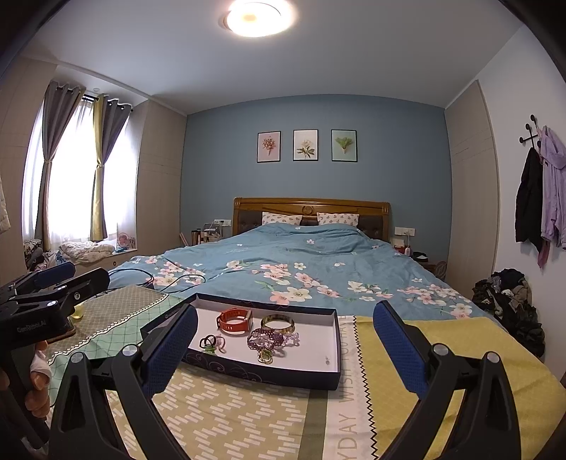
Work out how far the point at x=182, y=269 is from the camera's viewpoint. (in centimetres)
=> 106.1 cm
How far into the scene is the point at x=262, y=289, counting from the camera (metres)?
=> 0.695 m
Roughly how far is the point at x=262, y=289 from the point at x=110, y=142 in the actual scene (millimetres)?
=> 2689 mm
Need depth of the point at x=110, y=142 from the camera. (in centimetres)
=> 178.2 cm
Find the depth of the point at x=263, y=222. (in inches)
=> 93.9 in
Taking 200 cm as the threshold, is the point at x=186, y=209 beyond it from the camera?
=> yes
